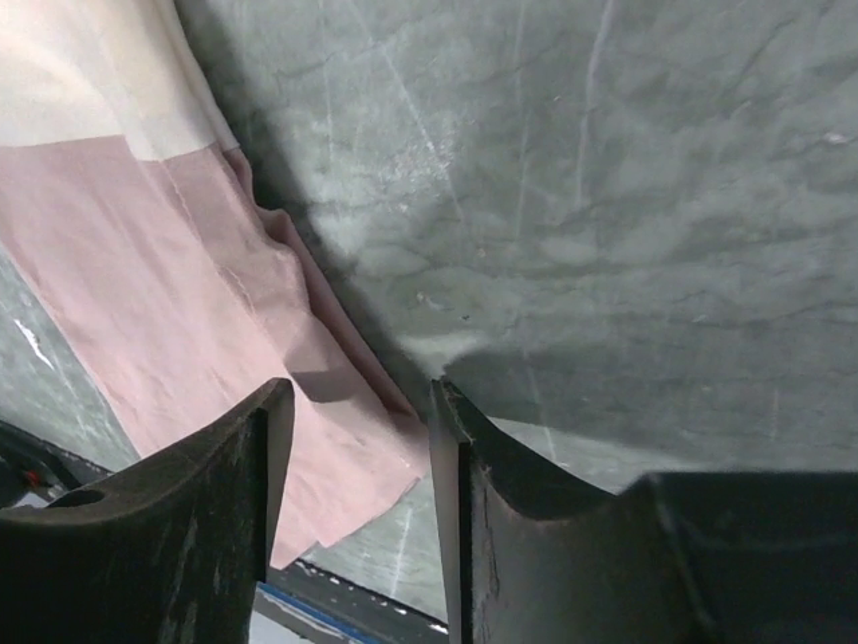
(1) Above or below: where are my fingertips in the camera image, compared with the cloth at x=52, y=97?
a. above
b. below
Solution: b
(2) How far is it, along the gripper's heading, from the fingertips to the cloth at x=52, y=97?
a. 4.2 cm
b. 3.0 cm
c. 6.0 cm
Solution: c
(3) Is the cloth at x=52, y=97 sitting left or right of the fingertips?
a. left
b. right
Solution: a
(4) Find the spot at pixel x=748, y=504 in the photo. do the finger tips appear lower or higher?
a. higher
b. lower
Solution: a
